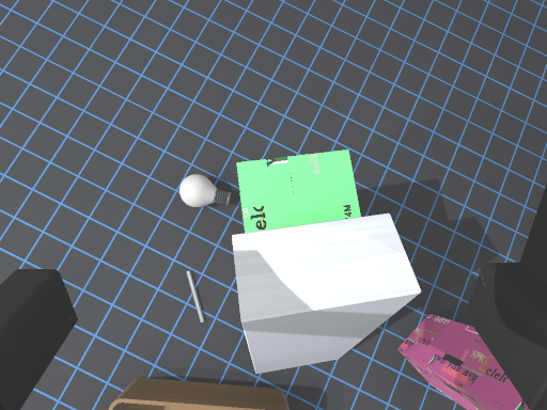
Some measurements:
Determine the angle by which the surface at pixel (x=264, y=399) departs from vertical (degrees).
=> Roughly 0 degrees.
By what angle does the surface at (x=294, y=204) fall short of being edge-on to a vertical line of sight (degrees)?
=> Roughly 90 degrees.
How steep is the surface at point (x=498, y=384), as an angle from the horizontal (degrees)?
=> Roughly 90 degrees.
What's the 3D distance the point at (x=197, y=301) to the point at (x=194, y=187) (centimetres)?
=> Roughly 9.3cm.
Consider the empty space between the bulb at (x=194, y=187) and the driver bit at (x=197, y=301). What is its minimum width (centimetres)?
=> Roughly 5.2cm.
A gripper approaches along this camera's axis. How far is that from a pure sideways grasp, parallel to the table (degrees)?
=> Roughly 80 degrees.
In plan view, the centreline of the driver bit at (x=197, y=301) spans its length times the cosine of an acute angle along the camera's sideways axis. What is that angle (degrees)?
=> Roughly 72 degrees.
